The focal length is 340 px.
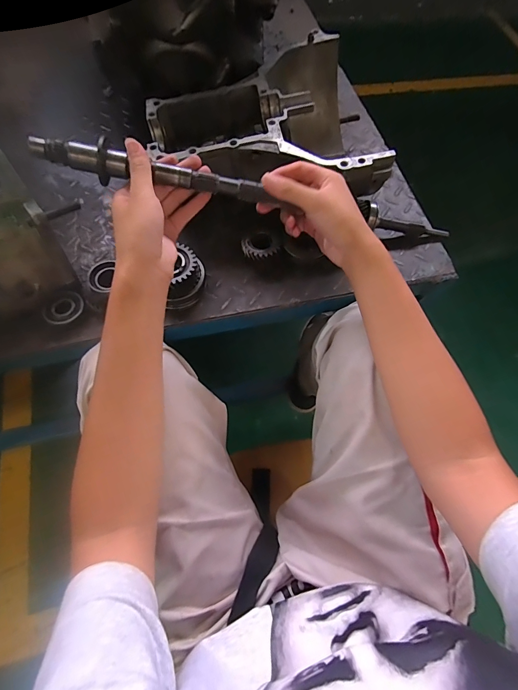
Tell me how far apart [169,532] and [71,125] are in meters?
0.68

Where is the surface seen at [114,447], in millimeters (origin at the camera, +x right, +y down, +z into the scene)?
(-122, 86, 288)

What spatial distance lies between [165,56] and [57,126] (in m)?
0.23

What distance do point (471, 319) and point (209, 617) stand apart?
133.9 cm

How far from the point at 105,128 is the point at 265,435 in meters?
0.87

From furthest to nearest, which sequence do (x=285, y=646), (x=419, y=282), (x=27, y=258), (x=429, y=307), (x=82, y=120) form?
(x=429, y=307) → (x=82, y=120) → (x=419, y=282) → (x=27, y=258) → (x=285, y=646)

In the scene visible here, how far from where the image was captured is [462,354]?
1.34m

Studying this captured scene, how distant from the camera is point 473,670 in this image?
212mm

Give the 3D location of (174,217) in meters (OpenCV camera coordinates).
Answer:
(-0.090, -0.137, 0.366)

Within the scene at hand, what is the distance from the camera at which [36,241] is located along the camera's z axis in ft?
1.34

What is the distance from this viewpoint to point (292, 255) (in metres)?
0.48

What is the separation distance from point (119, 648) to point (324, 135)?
0.69 m

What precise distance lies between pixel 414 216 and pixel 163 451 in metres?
0.50

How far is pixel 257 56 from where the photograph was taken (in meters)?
0.58

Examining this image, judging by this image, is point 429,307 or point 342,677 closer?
point 342,677

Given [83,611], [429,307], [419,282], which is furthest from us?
[429,307]

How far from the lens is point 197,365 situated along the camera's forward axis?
1006mm

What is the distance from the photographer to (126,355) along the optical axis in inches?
11.80

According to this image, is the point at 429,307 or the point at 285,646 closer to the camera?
the point at 285,646

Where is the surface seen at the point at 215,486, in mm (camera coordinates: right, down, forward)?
(-49, 159, 385)

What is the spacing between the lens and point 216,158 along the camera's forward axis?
1.477ft

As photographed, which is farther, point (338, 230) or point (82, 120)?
point (82, 120)

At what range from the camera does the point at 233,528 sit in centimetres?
39.1
